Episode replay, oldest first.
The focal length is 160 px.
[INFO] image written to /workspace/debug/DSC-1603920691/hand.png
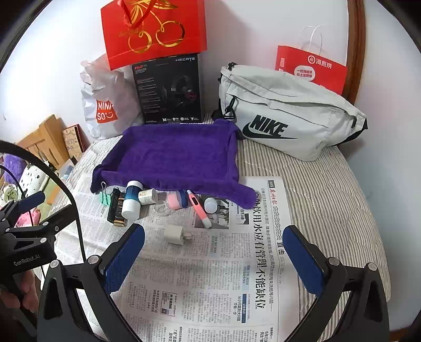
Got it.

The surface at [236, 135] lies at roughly 0.424 meters from the camera.
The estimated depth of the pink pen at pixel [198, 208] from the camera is 0.284 meters.
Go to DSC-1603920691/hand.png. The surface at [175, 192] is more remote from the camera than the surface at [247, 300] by 0.121 meters.
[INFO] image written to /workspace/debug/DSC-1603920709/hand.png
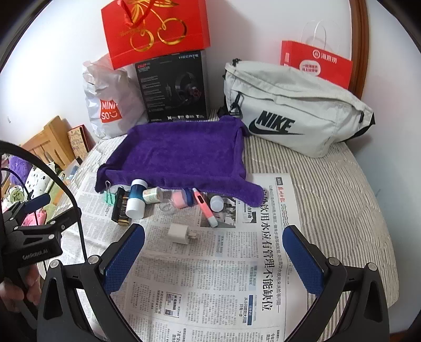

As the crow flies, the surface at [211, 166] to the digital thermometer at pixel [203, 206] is 0.110 meters.
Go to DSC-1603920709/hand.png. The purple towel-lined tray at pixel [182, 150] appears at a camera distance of 0.405 meters.
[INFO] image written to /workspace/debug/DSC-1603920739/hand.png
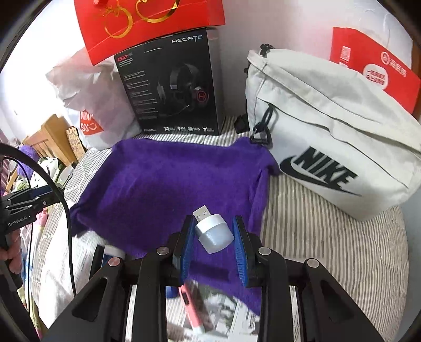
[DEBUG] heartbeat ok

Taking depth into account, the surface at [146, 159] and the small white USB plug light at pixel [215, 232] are 0.280 meters apart.
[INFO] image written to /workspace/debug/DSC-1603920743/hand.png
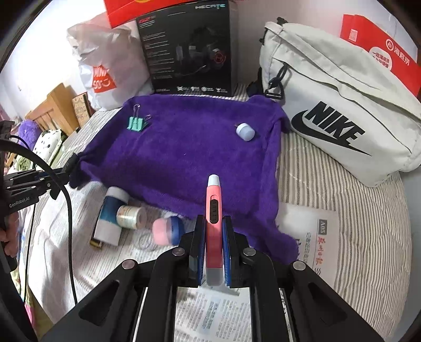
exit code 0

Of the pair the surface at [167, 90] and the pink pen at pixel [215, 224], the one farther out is the surface at [167, 90].
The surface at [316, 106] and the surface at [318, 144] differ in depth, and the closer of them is the surface at [316, 106].
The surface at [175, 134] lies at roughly 0.277 meters from the camera.
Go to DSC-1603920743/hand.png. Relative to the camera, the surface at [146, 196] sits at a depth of 0.182 meters.
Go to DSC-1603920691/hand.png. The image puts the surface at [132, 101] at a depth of 0.447 meters.
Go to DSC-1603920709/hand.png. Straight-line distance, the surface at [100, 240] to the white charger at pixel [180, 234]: 0.178 meters.
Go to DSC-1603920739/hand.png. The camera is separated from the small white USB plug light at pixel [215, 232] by 0.104 meters.
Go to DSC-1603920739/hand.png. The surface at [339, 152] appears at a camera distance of 0.161 meters.
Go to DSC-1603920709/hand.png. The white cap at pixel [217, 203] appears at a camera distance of 0.275 meters.
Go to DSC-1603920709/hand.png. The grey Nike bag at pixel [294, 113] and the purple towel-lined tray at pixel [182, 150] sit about 0.292 meters from each other.
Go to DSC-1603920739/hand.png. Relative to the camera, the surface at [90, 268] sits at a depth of 0.194 meters.
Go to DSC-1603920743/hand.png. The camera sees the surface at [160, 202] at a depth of 0.179 meters.
